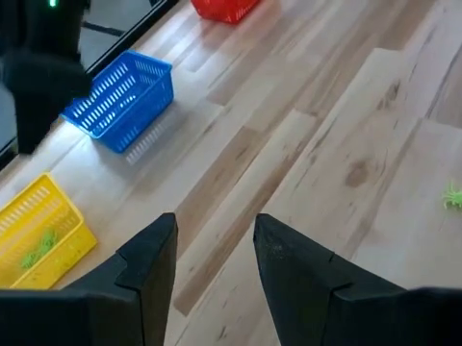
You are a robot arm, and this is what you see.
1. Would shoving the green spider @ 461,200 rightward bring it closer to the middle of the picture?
No.
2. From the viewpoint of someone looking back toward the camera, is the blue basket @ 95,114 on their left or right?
Right.
